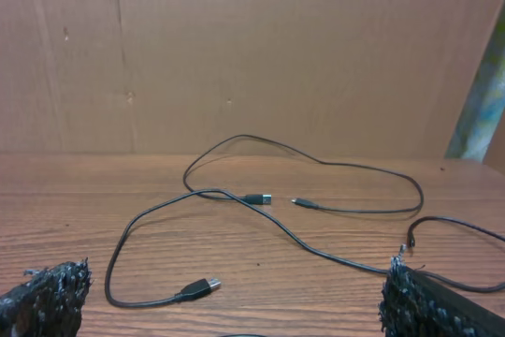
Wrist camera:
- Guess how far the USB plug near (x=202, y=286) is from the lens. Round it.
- approx. 12 in
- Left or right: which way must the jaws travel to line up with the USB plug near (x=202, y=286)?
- left
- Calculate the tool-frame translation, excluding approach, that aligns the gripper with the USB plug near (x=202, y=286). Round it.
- left: 1 in, down: 7 in
